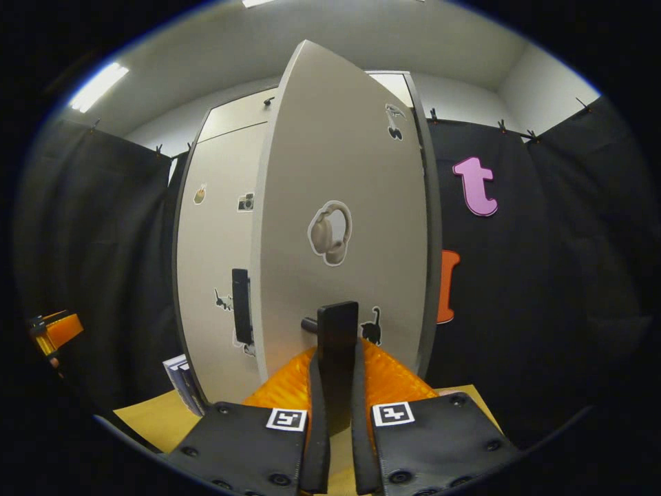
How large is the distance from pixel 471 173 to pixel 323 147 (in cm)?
84.3

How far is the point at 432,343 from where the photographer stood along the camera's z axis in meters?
0.283

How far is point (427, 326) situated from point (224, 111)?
72.2cm

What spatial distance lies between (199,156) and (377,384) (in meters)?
0.587

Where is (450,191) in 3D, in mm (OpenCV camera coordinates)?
(467, -255, 746)

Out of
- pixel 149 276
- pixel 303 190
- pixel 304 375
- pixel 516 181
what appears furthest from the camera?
pixel 149 276

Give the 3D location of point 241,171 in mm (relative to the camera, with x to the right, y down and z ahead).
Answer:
(-175, -172, 386)

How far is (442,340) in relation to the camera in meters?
0.713

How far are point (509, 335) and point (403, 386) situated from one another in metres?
0.943

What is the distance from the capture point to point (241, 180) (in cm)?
38.3

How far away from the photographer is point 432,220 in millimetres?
290

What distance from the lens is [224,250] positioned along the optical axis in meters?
0.381

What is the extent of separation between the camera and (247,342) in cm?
32.8

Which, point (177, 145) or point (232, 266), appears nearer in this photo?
point (232, 266)

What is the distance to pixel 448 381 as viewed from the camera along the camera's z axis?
674mm

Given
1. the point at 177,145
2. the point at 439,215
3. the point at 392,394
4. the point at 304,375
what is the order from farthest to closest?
1. the point at 177,145
2. the point at 439,215
3. the point at 304,375
4. the point at 392,394

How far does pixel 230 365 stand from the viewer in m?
0.377

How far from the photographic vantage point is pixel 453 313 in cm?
71.2

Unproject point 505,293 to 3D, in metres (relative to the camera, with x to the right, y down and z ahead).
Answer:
(0.687, 0.196, 0.649)

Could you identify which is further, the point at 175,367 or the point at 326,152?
the point at 175,367

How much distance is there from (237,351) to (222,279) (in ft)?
0.556

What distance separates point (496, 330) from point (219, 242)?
3.252 feet

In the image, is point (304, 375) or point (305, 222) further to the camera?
point (305, 222)
